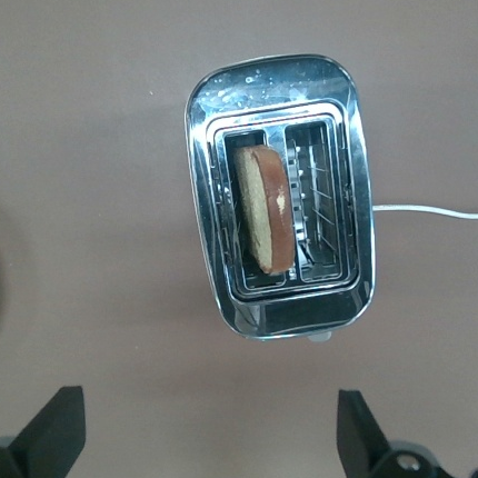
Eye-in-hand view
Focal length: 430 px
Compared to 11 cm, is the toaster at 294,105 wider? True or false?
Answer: true
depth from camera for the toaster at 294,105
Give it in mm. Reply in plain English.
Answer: The depth of the toaster at 294,105 is 356 mm.
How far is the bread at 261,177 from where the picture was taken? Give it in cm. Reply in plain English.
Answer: The distance between the lens and the bread at 261,177 is 32.5 cm.
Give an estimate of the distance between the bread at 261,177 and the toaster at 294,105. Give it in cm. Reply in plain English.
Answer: The actual distance between the bread at 261,177 and the toaster at 294,105 is close to 7.8 cm.
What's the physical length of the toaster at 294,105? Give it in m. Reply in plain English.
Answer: Measured along its longest side, the toaster at 294,105 is about 0.245 m.
